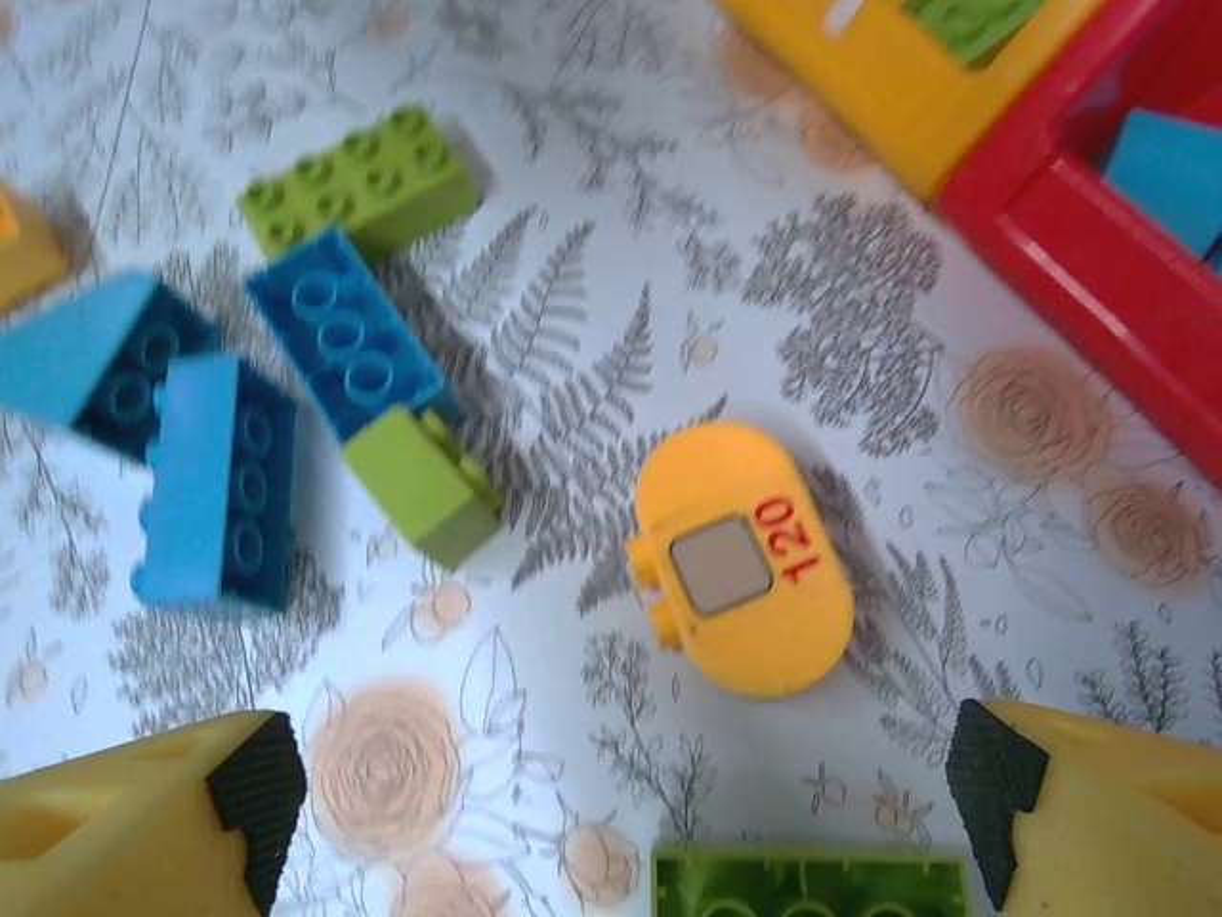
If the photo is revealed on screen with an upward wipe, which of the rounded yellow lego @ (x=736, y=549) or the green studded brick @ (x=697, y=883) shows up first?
the green studded brick
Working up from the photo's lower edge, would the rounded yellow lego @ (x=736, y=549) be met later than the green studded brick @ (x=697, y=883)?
yes
